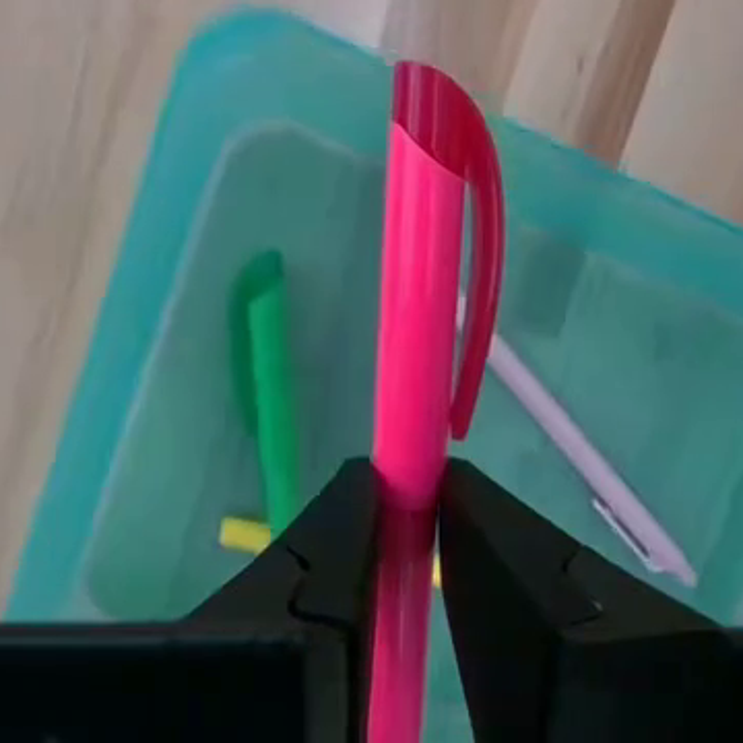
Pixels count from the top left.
Question: Trading the positions of the silver-grey pen at (570, 453) and the green pen at (269, 393), which of them, the silver-grey pen at (570, 453) or the green pen at (269, 393), moves to the right?
[1] the green pen [2] the silver-grey pen
Answer: 1

Question: Suppose scene points in front of the lens get negative z values. Which object's z is the minimum of the two, the green pen at (269, 393) or the pink pen at (415, 310)?
[1] the green pen [2] the pink pen
Answer: 1

Question: To slide the silver-grey pen at (570, 453) toward the pink pen at (415, 310), which way should I push it, right or left, from the camera's view?
[1] left [2] right
Answer: 1

Question: To make the green pen at (269, 393) bump the pink pen at (415, 310) by a sideways shove, should the shove go leftward or rightward, as the camera sees it?
[1] leftward [2] rightward
Answer: 2

Question: If a horizontal line swept down the image from its top edge, which would it touch first, the pink pen at (415, 310) or the silver-grey pen at (570, 453)?
[1] the pink pen [2] the silver-grey pen
Answer: 1

